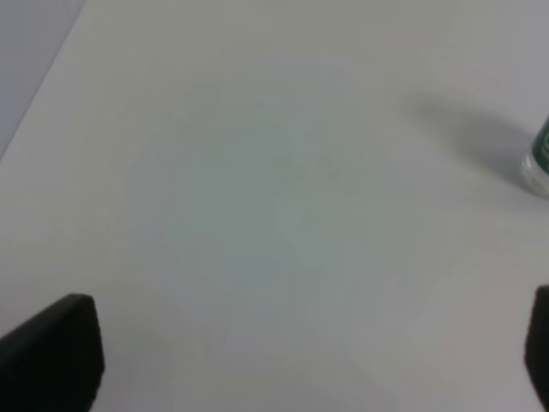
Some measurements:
<question>Which is the far one, pixel (3,327) or pixel (533,124)?</question>
<answer>pixel (533,124)</answer>
<question>Estimate how far pixel (3,327) lies from pixel (268,324) in the physical scene. Report lengths in mm.</question>
<answer>174</answer>
<question>depth check: pixel (179,356) vs pixel (425,227), which is farther</question>
<answer>pixel (425,227)</answer>
<question>What depth would a depth sensor at the camera report for pixel (111,159)? Report lengths in mm.</question>
<answer>438</answer>
<question>How far away from the viewer does pixel (268,324) sit? Report lengths in mm.</question>
<answer>349</answer>
